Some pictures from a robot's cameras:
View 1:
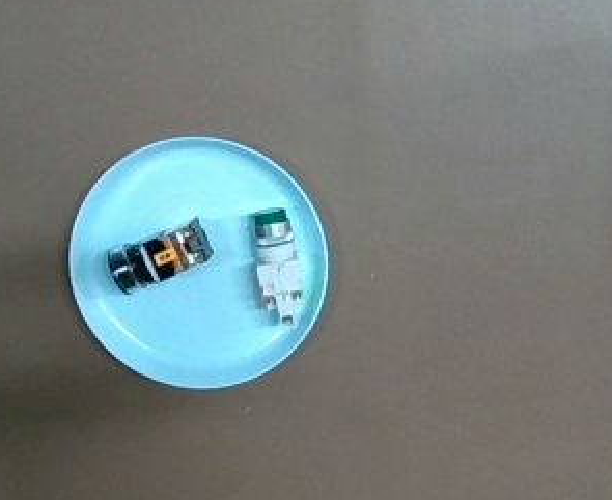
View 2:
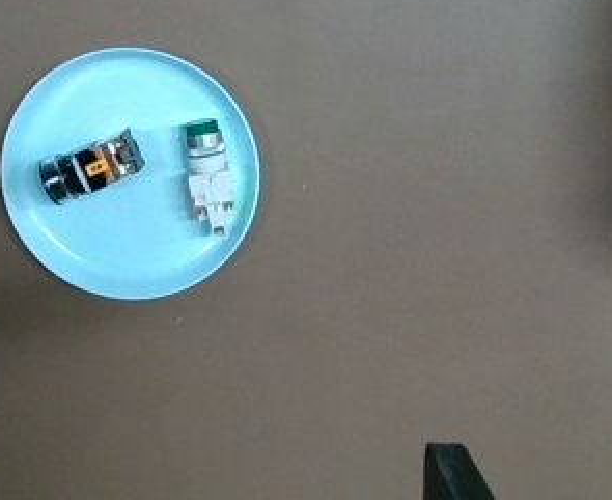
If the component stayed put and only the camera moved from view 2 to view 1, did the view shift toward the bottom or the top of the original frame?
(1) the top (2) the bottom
1
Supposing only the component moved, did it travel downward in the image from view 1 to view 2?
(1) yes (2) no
2
